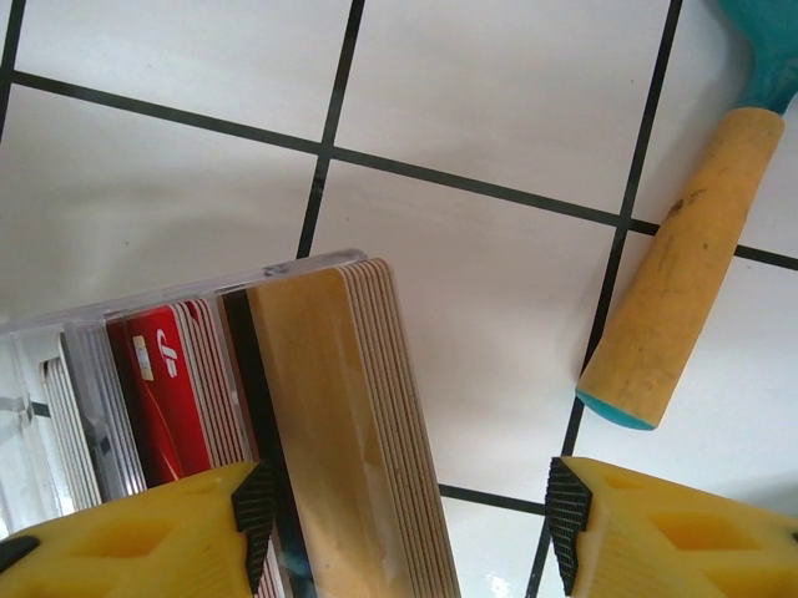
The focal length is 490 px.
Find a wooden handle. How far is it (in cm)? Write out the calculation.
Location: (627, 383)
Edge pixels: (611, 419), (753, 109)
Size in pixels = √((753 − 611)² + (419 − 109)²) = 341 px
Real size ≈ 10.3 cm
Distance from the camera = focal length × real size / size in pixels = 490 × 10.3 / 341 = 14.8 cm
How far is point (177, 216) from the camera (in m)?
0.15
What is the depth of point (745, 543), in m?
0.06
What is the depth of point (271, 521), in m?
0.10
